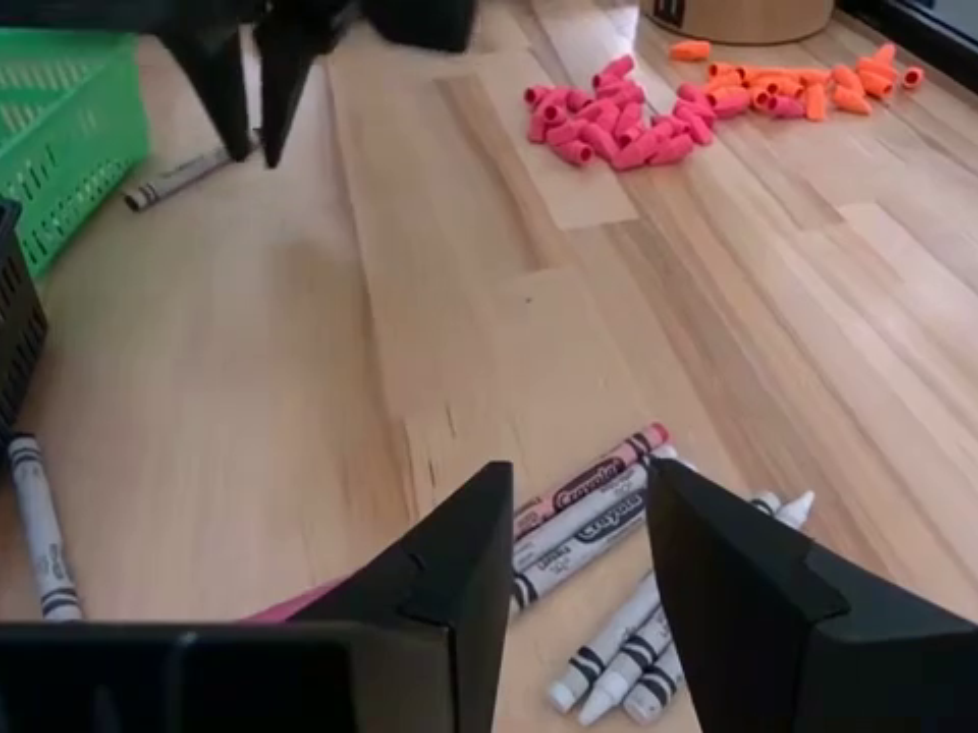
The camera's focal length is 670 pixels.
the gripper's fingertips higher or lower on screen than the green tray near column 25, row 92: lower
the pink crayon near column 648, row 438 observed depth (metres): 0.230
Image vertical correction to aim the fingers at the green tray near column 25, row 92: up
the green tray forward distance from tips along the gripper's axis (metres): 0.290
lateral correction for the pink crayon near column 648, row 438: right
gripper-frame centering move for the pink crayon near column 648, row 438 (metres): 0.032 right, 0.047 down
